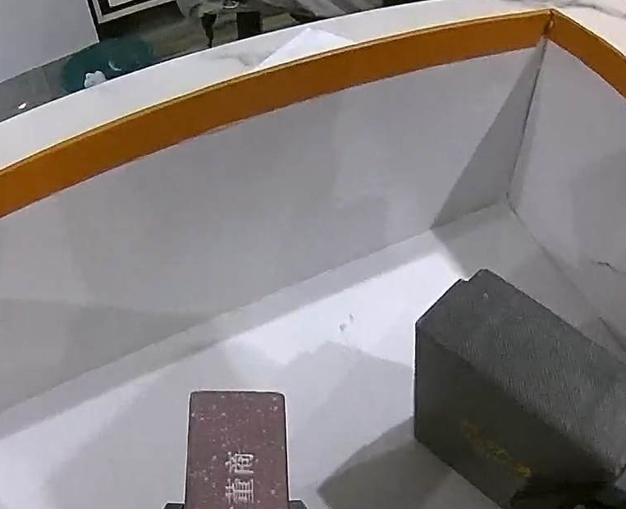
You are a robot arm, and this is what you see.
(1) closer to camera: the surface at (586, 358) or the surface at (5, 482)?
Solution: the surface at (586, 358)
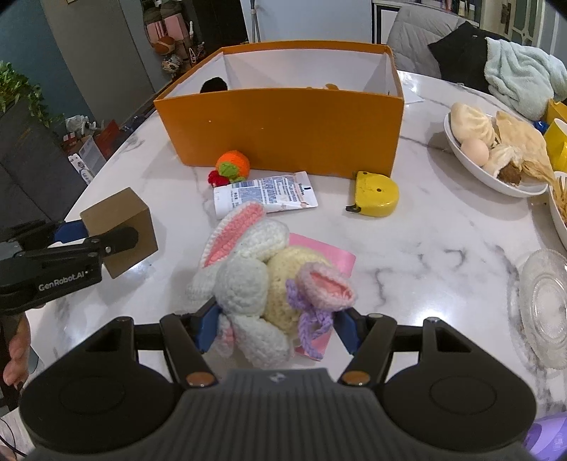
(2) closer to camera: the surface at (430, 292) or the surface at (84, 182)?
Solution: the surface at (430, 292)
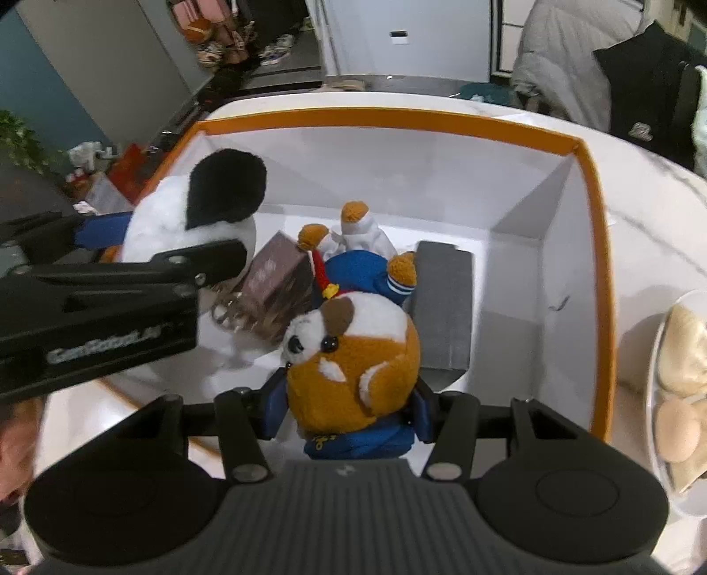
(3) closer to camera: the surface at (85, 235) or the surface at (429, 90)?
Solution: the surface at (85, 235)
